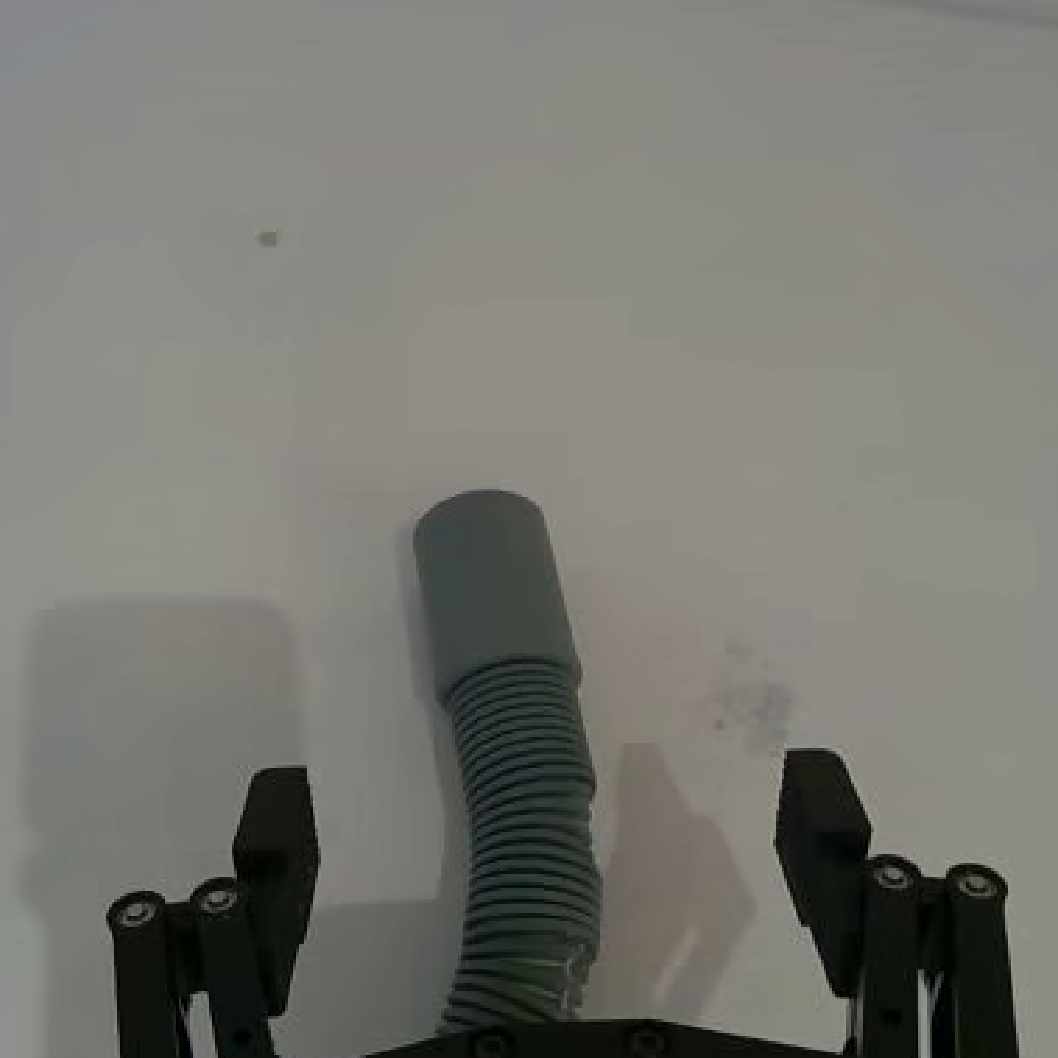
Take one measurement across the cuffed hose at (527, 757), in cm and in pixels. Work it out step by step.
Actual size ≈ 2.3 cm
Opposite edges: (456, 761), (590, 754)
Apparent size = √((590 - 456)² + (761 - 754)²) = 134 px
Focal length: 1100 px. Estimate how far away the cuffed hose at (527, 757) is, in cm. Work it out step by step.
Distance from the camera = focal length · actual size / apparent size = 1100 · 2.3 / 134 = 18.9 cm
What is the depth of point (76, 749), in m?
0.200
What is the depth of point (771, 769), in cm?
21.9
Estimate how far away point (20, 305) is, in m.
0.238
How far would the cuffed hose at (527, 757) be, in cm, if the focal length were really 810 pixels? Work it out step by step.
Distance from the camera = focal length · actual size / apparent size = 810 · 2.3 / 134 = 13.9 cm
